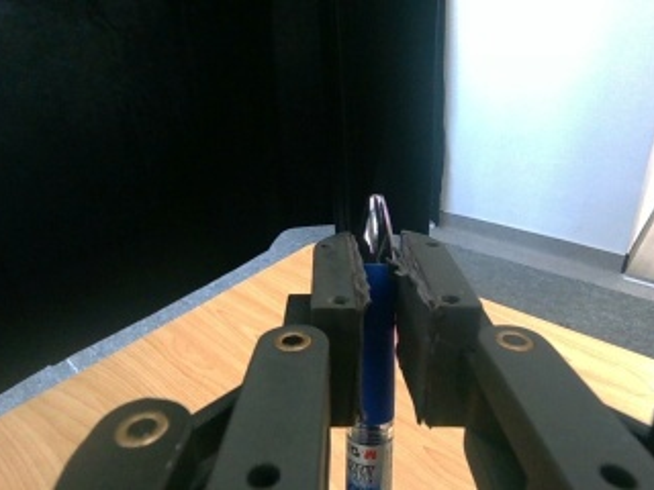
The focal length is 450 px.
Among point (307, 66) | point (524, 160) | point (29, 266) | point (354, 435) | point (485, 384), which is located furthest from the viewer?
point (524, 160)

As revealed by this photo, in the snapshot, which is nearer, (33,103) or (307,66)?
(33,103)

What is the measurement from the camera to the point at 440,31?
1463mm

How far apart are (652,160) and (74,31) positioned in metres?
1.727

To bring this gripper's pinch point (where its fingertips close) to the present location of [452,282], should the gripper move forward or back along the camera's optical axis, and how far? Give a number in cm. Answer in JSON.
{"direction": "back", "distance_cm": 3.1}

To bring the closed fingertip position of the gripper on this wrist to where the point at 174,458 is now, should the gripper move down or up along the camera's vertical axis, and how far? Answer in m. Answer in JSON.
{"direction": "down", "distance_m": 0.018}

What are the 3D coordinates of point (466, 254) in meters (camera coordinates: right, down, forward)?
(0.585, 0.039, 1.842)

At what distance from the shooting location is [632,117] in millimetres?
1384

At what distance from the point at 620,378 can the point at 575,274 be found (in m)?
1.407

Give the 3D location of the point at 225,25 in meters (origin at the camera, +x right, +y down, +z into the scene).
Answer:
(-0.284, -0.618, 1.250)

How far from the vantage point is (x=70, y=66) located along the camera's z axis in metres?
1.018

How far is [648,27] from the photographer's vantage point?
1.253 m

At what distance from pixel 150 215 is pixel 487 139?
127.7 cm

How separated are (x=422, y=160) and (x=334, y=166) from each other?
31.4 cm

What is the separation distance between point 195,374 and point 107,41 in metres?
0.946

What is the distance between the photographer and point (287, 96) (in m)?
1.437

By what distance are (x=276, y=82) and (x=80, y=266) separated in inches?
30.92

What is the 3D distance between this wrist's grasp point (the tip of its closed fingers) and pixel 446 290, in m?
0.035

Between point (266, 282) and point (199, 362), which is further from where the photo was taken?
point (266, 282)

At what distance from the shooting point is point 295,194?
1579 millimetres

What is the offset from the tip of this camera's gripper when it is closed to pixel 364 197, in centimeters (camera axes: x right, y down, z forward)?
(13.0, -18.5, 154.2)

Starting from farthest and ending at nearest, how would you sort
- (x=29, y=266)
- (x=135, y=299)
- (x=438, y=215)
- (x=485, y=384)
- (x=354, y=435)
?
(x=438, y=215) → (x=135, y=299) → (x=29, y=266) → (x=354, y=435) → (x=485, y=384)

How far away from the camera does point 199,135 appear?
1.276m

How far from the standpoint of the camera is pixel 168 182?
124.4 cm

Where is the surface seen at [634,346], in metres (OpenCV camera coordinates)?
(0.910, 0.300, 1.282)

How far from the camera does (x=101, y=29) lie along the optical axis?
104.2 cm

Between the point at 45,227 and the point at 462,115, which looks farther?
the point at 462,115
